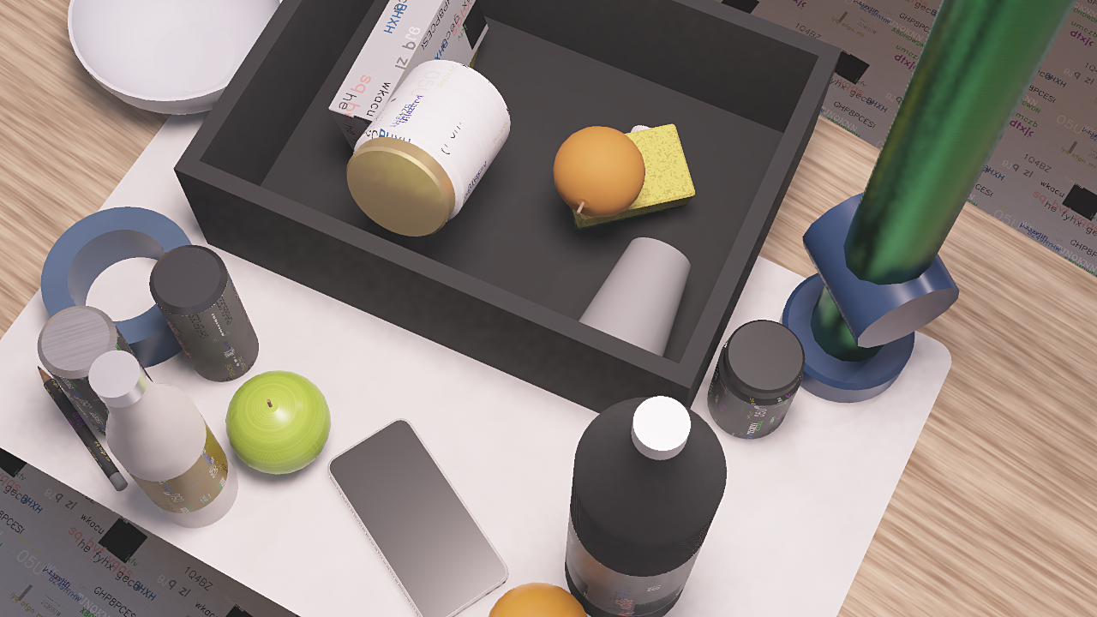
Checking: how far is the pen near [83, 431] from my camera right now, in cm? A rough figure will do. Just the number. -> 106
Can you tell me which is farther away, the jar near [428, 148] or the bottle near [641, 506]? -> jar
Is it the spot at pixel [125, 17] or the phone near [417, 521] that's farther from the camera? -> spot at pixel [125, 17]
